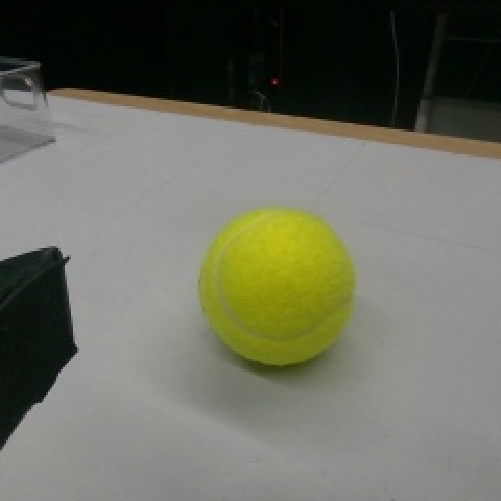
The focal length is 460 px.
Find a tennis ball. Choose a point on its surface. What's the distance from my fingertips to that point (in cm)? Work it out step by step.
Where the fingertips would meet: at (289, 276), depth ≈ 11.2 cm
Tennis ball: at (278, 276), depth ≈ 16.4 cm
Forward = object depth - fingertip depth = 16.4 - 11.2 = 5.2 cm
Right of the fingertips ≈ 0.0 cm
Down from the fingertips ≈ 0.3 cm
Distance = √(forward² + right² + down²) = √(5.2² + 0.0² + 0.3²) = 5.2 cm
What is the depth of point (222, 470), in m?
0.163
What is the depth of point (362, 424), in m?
0.178
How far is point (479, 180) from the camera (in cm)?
35.7
